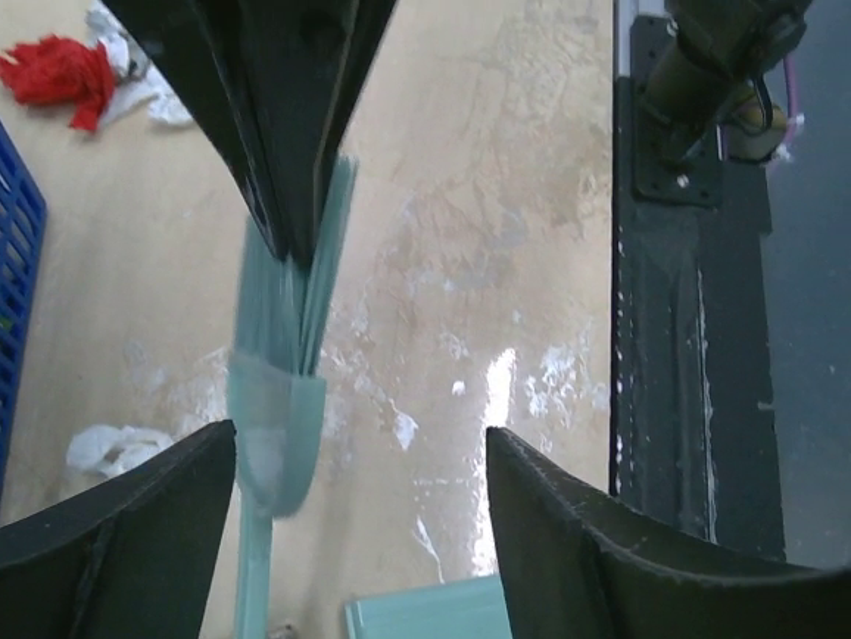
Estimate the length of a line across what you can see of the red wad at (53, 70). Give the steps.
True size: about 5.7 cm
Edge pixels: (38, 106), (68, 37)
Size in pixels = sqrt((68 - 38)^2 + (106 - 37)^2) = 75 px
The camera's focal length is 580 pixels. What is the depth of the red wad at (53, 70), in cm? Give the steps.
Depth = focal length * true size / size in pixels = 580 * 5.7 / 75 = 44.1 cm
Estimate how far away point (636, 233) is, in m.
0.45
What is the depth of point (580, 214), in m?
0.46
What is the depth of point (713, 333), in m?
0.42
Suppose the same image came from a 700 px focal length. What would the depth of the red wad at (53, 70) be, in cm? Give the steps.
Depth = focal length * true size / size in pixels = 700 * 5.7 / 75 = 53.2 cm
